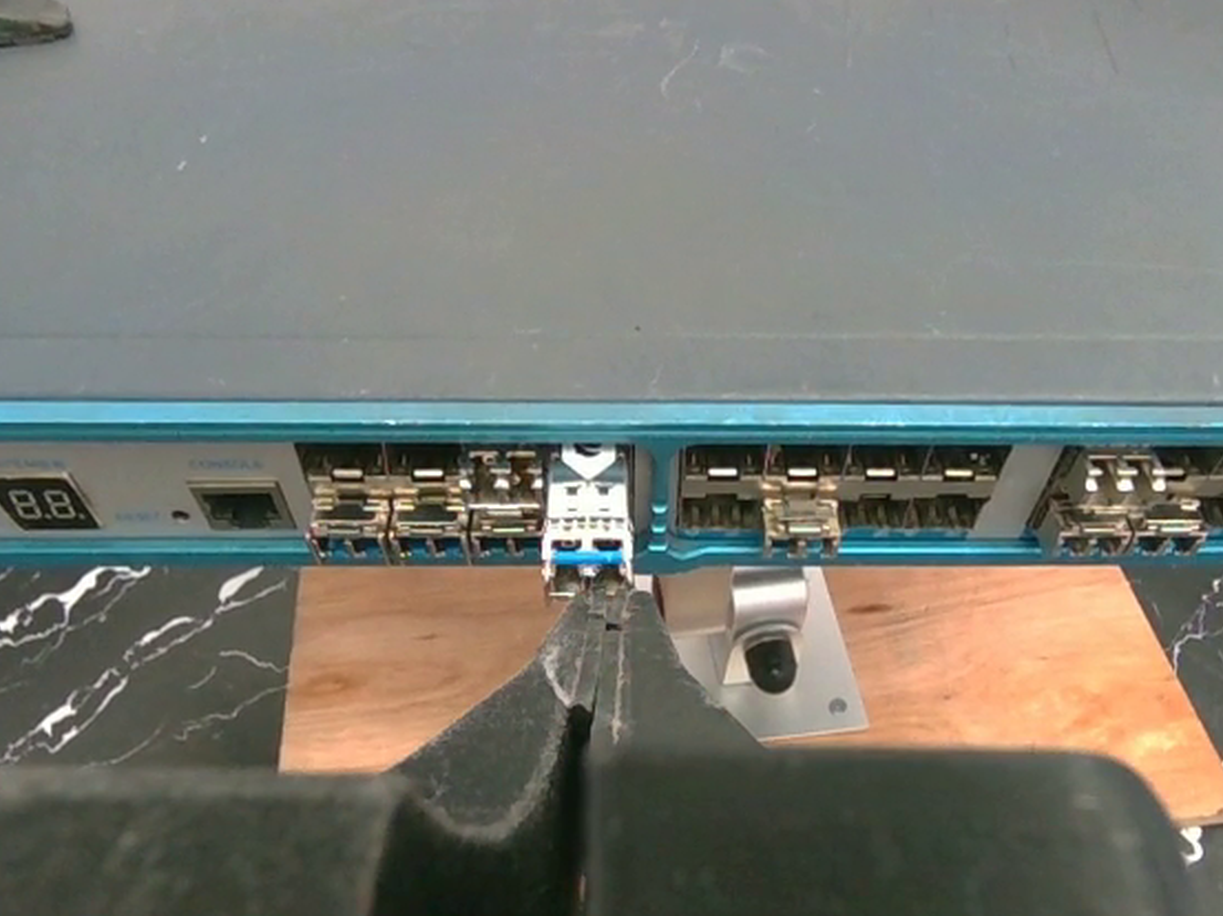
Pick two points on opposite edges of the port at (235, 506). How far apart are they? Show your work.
Physical size: about 1.6 cm
Opposite edges: (200, 506), (286, 506)
Apparent size = 286 - 200 = 86 px
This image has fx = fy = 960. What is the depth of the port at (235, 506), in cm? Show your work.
Depth = focal length * physical size / apparent size = 960 * 1.6 / 86 = 17.9 cm
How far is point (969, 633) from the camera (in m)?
0.493
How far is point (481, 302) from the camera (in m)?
0.173
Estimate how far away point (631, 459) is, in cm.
16.6
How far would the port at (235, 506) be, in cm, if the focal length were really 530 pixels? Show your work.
Depth = focal length * physical size / apparent size = 530 * 1.6 / 86 = 9.9 cm
